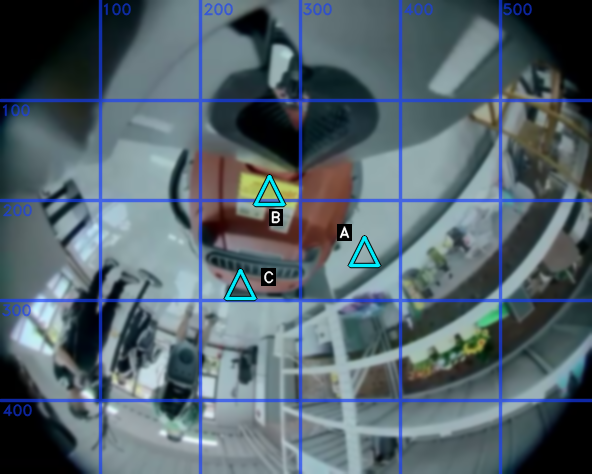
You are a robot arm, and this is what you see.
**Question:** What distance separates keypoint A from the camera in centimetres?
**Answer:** roughly 81.6 cm

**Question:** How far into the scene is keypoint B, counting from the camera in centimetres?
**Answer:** roughly 13.4 cm

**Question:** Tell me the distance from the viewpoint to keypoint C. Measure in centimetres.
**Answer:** roughly 20.1 cm

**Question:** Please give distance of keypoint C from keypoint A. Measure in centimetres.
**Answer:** roughly 80.0 cm

